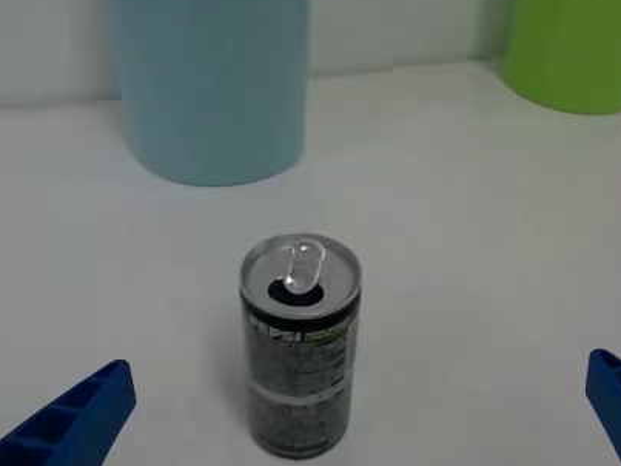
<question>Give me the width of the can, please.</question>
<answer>The can has a width of 48 millimetres.</answer>
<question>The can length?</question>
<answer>Measured along its longest side, the can is about 106 millimetres.</answer>
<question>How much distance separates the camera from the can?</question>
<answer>The can is at a depth of 244 millimetres.</answer>
